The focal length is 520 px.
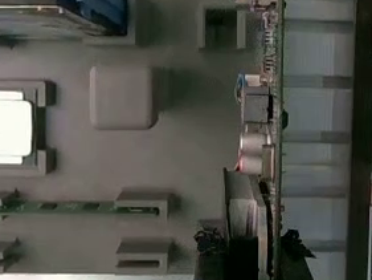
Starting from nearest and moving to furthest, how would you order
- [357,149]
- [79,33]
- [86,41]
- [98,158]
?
[79,33] → [86,41] → [357,149] → [98,158]

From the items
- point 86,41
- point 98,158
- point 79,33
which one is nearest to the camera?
point 79,33

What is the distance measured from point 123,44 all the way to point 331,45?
14.7cm

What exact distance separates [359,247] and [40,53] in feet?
0.855

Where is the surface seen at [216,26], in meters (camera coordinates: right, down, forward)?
(0.021, -0.077, 0.346)

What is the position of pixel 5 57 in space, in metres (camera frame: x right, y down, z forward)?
(-0.125, -0.058, 0.369)

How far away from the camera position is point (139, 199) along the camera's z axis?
14.10 inches

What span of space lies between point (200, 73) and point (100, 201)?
115 millimetres

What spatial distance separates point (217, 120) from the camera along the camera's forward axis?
1.210 ft

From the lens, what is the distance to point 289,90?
0.369m

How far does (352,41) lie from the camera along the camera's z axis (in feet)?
1.182

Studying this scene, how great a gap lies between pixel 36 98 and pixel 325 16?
209 millimetres

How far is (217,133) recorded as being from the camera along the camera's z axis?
0.370 meters

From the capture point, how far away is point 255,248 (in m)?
0.140

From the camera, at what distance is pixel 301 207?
0.378 meters

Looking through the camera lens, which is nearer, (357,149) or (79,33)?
(79,33)

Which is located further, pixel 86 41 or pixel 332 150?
pixel 332 150

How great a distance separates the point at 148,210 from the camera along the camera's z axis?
35.6cm

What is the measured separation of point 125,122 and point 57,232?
18.1cm

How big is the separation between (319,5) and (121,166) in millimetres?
181

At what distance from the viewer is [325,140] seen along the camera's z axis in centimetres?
37.1

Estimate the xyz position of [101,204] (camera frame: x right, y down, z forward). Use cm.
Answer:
(-5.8, 4.4, 36.9)
